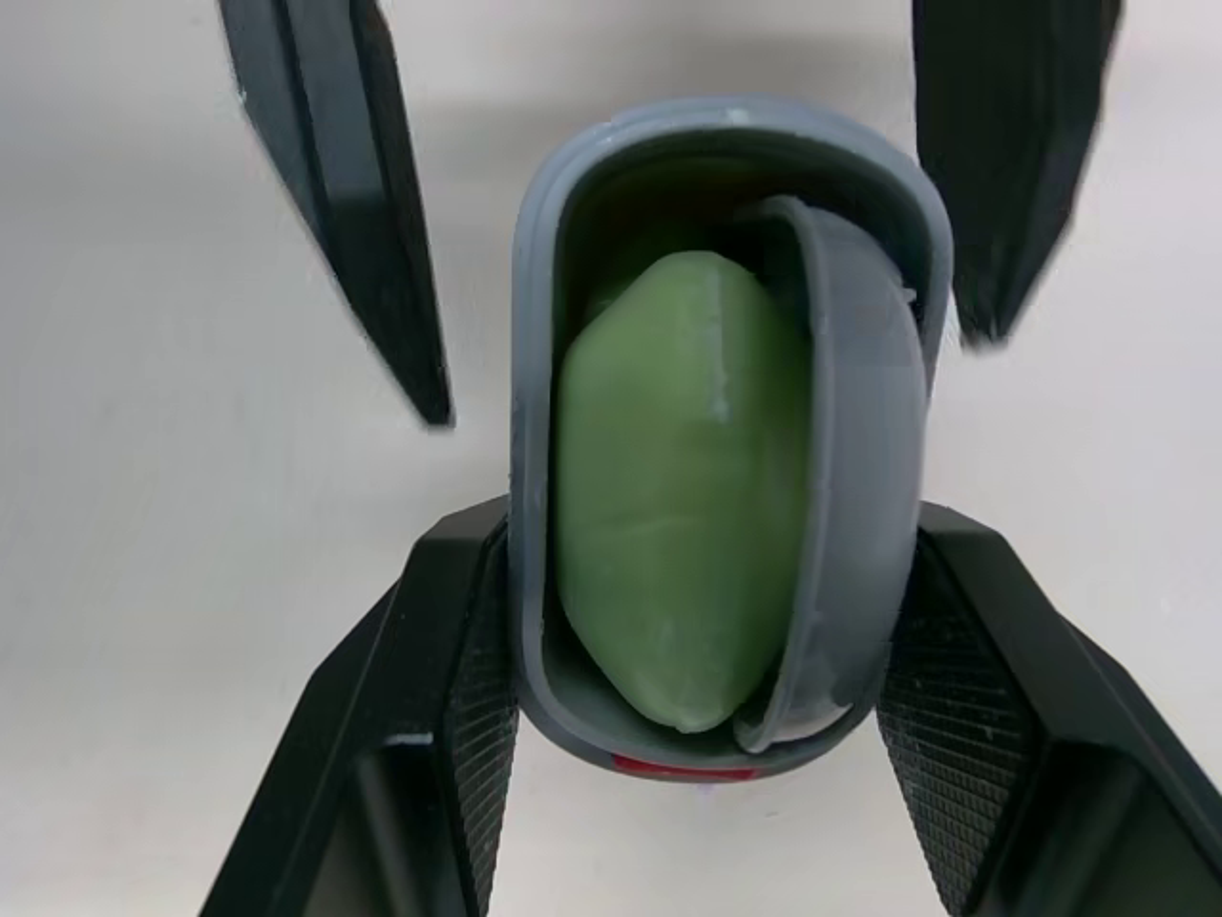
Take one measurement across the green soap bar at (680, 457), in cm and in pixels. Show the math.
Physical size ≈ 4.3 cm
Edge pixels: (673, 724), (686, 253)
Size in the image = √((686 - 673)² + (724 - 253)²) = 471 px
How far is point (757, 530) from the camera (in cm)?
6.2
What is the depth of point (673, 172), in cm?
6.9
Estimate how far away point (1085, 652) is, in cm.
6.2
